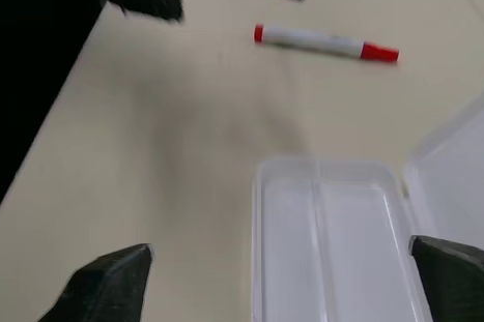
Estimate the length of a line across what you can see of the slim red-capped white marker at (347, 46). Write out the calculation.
Physical size ≈ 12.7 cm
Edges: (254, 32), (398, 55)
Size in the image = √((398 - 254)² + (55 - 32)²) = 146 px
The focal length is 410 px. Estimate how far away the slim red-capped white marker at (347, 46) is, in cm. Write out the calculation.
Distance = focal length · physical size / size in the image = 410 · 12.7 / 146 = 35.7 cm
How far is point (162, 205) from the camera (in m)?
0.247
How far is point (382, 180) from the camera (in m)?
0.264
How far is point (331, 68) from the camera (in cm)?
34.2
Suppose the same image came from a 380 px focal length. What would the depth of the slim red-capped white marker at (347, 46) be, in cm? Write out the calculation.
Distance = focal length · physical size / size in the image = 380 · 12.7 / 146 = 33.1 cm
